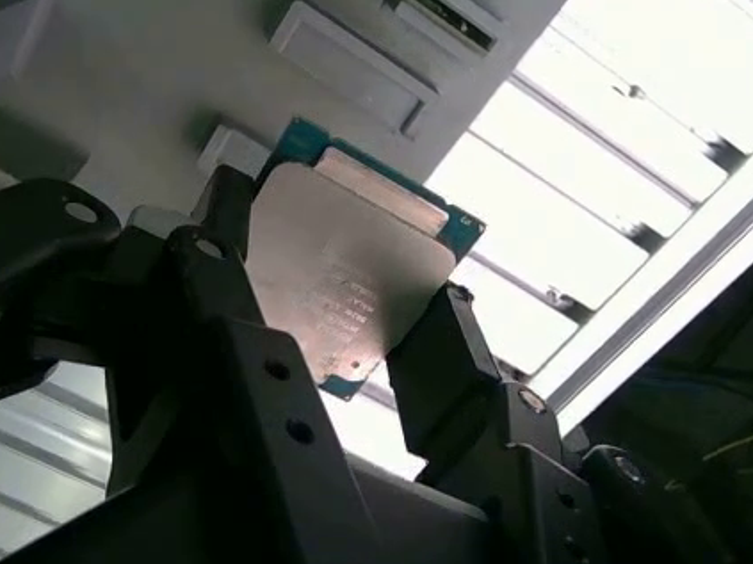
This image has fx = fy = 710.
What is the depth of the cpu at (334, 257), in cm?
14.7
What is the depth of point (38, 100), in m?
0.246
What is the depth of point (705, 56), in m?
0.241
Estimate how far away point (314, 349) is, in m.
0.151
